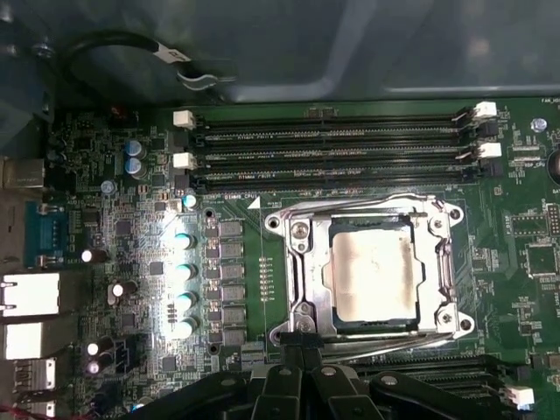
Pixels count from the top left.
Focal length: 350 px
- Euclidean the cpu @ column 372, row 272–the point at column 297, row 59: 10.5 centimeters
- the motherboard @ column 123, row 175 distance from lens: 17.7 centimeters
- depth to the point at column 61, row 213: 17.2 centimeters
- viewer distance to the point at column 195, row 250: 17.4 centimeters
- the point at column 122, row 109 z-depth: 16.9 centimeters
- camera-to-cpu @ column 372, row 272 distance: 16.9 centimeters
